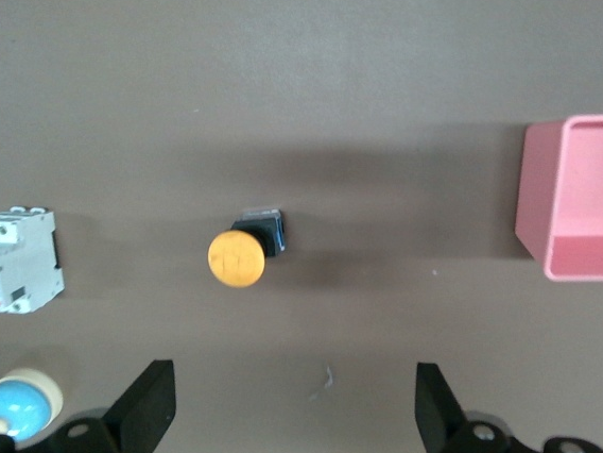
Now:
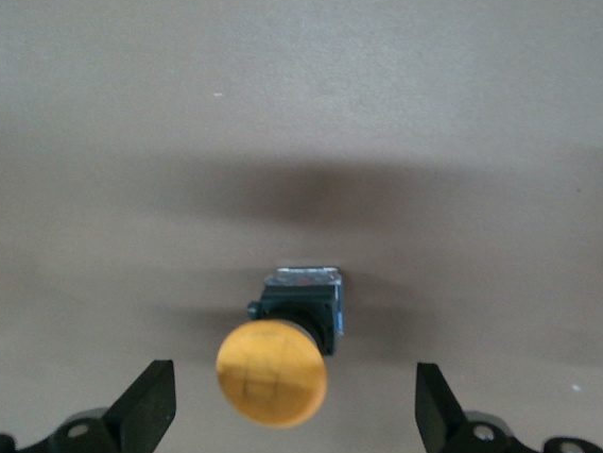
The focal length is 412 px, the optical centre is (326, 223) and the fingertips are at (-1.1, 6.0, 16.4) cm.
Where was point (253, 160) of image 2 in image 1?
[222, 148]
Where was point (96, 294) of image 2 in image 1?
[134, 239]
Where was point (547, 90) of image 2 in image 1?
[391, 89]
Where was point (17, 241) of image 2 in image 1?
[80, 210]
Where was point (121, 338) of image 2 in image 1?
[153, 267]
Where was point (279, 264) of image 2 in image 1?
[245, 210]
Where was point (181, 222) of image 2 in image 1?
[182, 190]
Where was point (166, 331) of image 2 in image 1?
[180, 259]
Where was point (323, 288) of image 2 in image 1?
[268, 219]
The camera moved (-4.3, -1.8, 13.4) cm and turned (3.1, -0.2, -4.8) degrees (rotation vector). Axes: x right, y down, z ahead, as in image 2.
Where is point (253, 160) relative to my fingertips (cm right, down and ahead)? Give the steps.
Same point in image 1: (222, 148)
Lens distortion: small
Without the rotation = (222, 148) rotated by (-3.1, 0.2, 4.8) degrees = (230, 163)
Shift in x = 230 - 253 = -23 px
Pixels from centre = 230 - 326 = -96 px
Depth = (focal length * move right - pixels from centre * move ahead) / shift = (412 * (-4.3) - (-96) * 13.4) / (-23) = (-1771.6 - (-1286.4)) / (-23) = -485.2 / (-23) = 21.1 cm
Right of the camera = (x - centre x) * depth / focal length = (253 - 326) * 21.1 / 412 = -3.7 cm
Down from the camera = (y - centre y) * depth / focal length = (160 - 223) * 21.1 / 412 = -3.2 cm
From the fingertips = (right, down, depth) - fingertips = (-3.7, -3.2, 21.1) - (-1.1, 6.0, 16.4) = (-2.6, -9.2, 4.7) cm
Between the fingers? no
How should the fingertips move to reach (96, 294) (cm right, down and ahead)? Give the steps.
Same point in image 1: (134, 239)
Lens distortion: small
Without the rotation = (134, 239) rotated by (-3.1, 0.2, 4.8) degrees = (134, 245)
Shift in y = 245 - 294 = -49 px
Pixels from centre = 245 - 223 = 22 px
Depth = (focal length * move down - pixels from centre * move ahead) / shift = (412 * (-1.8) - 22 * 13.4) / (-49) = (-741.6 - 294.8) / (-49) = -1036.4 / (-49) = 21.2 cm
Right of the camera: about -12.0 cm
Down from the camera: about 3.6 cm
From the fingertips = (right, down, depth) - fingertips = (-12.0, 3.6, 21.2) - (-1.1, 6.0, 16.4) = (-10.9, -2.4, 4.8) cm
Between the fingers? no
